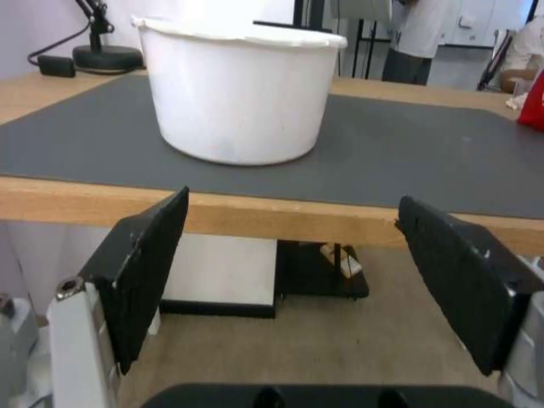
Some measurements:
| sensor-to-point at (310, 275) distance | 1286 mm. |
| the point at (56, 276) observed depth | 1023 mm. |
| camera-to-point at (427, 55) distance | 1993 mm. |
